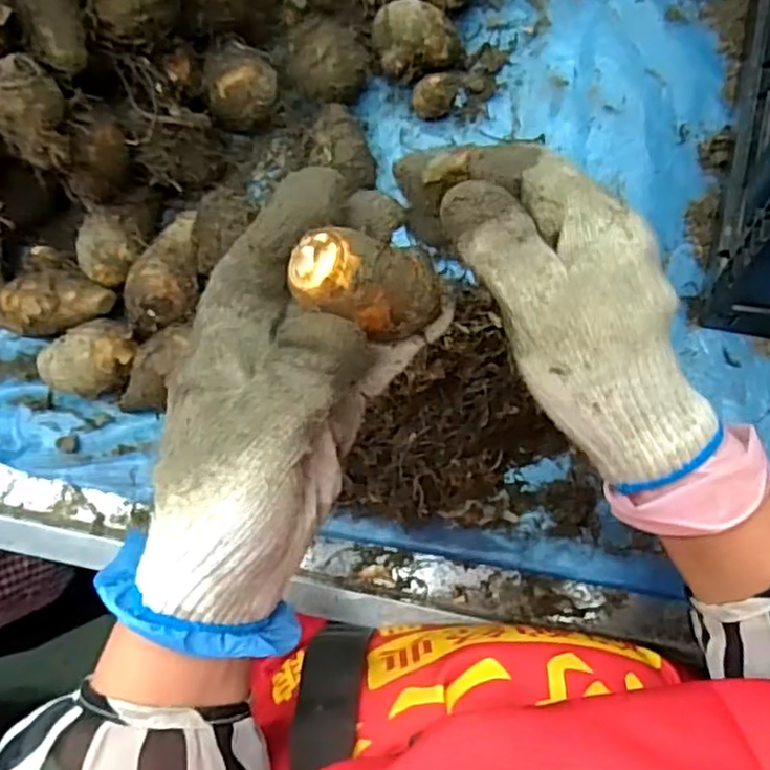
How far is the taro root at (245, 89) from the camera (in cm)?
43.4
